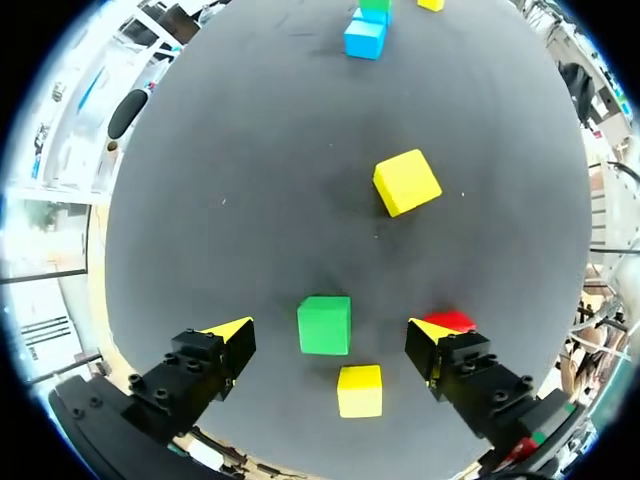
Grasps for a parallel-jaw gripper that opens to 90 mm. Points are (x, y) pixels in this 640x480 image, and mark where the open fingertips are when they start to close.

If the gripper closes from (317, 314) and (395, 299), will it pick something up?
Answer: No

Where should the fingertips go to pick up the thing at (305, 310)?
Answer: [[292, 317], [366, 320]]

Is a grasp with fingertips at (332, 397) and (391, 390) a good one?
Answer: Yes

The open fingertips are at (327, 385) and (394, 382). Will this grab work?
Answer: Yes

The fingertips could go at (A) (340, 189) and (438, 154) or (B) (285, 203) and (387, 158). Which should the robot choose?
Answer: A

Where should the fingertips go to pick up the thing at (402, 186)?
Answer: [[350, 204], [447, 176]]

